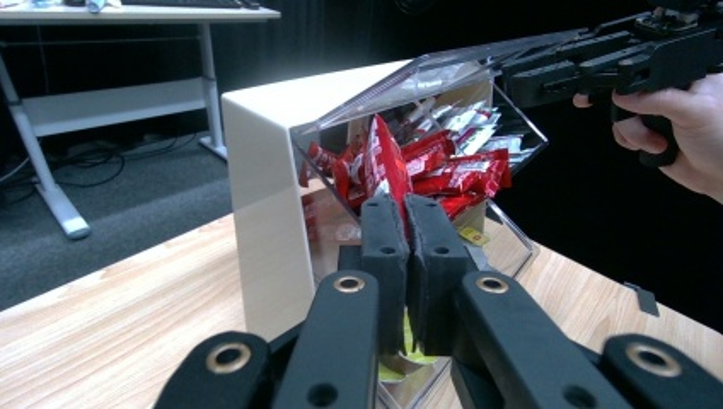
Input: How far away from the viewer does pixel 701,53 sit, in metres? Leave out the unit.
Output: 0.224
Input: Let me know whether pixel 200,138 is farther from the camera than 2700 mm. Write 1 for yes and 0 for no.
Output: 0
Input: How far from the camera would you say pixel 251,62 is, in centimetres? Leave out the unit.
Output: 218.9
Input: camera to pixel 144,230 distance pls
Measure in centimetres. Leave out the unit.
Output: 142.3
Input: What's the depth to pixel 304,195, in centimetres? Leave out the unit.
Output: 21.4
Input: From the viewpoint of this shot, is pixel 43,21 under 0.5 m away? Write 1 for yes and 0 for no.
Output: 0
